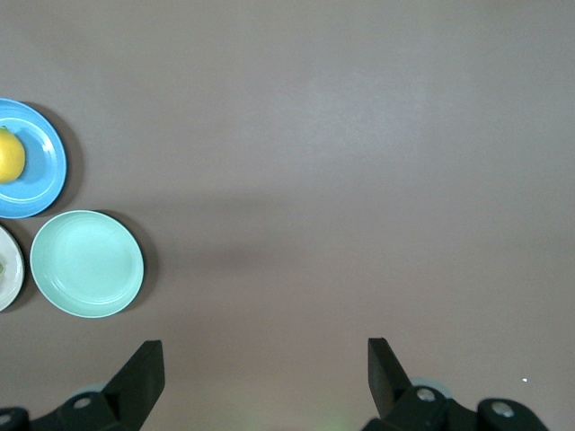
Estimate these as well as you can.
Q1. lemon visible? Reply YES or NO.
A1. YES

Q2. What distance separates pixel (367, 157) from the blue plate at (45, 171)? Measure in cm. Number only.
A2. 56.0

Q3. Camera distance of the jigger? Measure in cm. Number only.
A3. Not in frame

